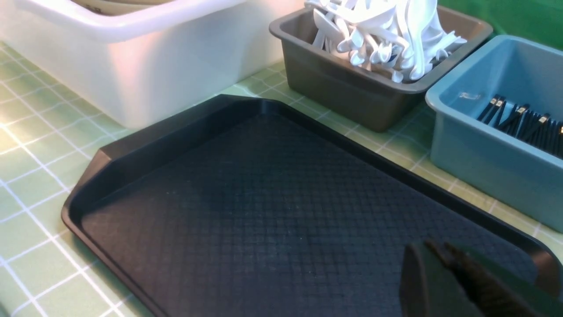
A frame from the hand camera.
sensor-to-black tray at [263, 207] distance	40.8 centimeters
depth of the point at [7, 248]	34.7 centimeters
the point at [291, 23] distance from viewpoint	54.7 centimeters
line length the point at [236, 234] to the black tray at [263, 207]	4.3 centimeters
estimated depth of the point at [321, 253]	37.3 centimeters
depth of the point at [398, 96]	46.6 centimeters
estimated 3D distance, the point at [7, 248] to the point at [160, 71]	23.1 centimeters
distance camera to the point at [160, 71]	45.6 centimeters
